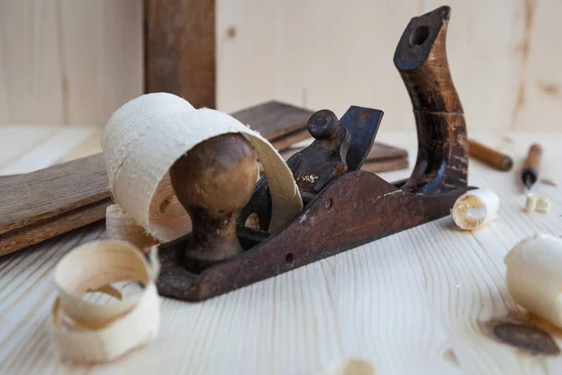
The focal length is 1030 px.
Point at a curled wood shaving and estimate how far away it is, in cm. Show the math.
Pixel: (163, 145)
Endpoints: (101, 145), (296, 187)
Size in the image = √((296 - 101)² + (187 - 145)²) = 199 px
Actual size ≈ 10.0 cm
Distance = focal length · actual size / size in the image = 1030 · 10.0 / 199 = 51.8 cm
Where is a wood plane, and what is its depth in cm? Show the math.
Pixel: (320, 184)
Endpoints: (157, 282), (458, 102)
Size in the image = √((458 - 157)² + (282 - 102)²) = 351 px
Actual size ≈ 19.4 cm
Distance = focal length · actual size / size in the image = 1030 · 19.4 / 351 = 56.9 cm
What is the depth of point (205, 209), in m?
0.509
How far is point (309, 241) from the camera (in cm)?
55.0
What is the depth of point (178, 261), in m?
0.529
